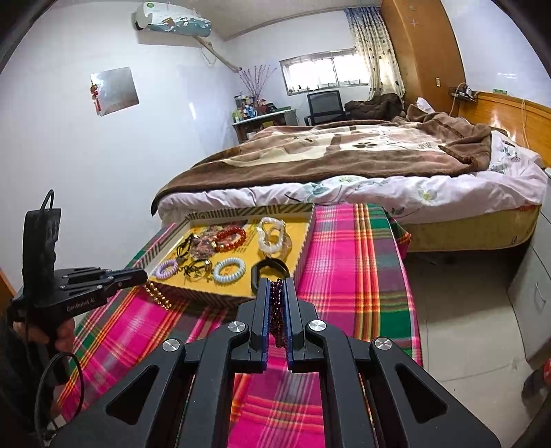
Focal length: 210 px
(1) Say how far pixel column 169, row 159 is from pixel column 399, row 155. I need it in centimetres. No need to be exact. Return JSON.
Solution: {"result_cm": 176}
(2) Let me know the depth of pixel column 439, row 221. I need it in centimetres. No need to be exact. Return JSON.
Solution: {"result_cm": 52}
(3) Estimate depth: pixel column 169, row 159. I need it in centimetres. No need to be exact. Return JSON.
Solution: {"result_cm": 166}
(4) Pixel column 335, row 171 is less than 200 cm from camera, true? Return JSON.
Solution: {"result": true}
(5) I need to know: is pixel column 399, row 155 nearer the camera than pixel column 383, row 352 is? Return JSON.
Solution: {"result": false}
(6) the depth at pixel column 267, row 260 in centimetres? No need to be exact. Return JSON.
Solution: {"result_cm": 31}
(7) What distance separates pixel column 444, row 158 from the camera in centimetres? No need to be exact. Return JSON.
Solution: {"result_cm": 65}
